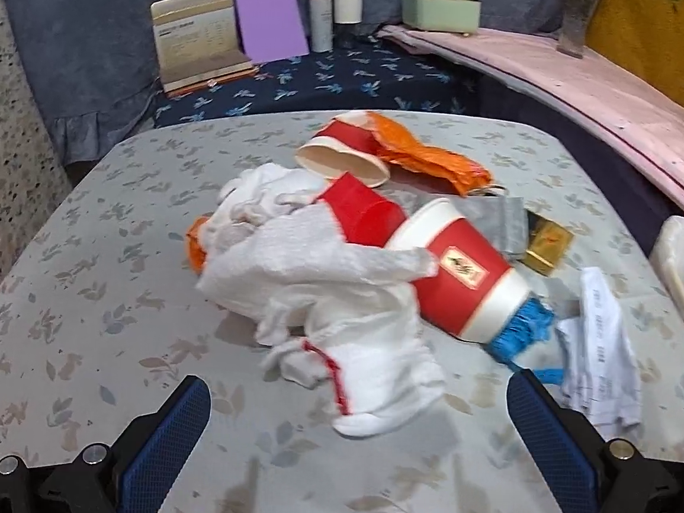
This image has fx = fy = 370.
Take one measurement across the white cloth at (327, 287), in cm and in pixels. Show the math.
True size ≈ 13.1 cm
Endpoints: (270, 219), (427, 405)
Size in pixels = sqrt((427 - 270)^2 + (405 - 219)^2) = 243 px
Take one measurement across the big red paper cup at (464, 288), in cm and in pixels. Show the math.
True size ≈ 8.8 cm
Endpoints: (403, 224), (503, 328)
Size in pixels = sqrt((503 - 403)^2 + (328 - 224)^2) = 144 px
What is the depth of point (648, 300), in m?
0.231
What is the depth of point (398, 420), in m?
0.182
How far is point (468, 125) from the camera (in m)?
0.445
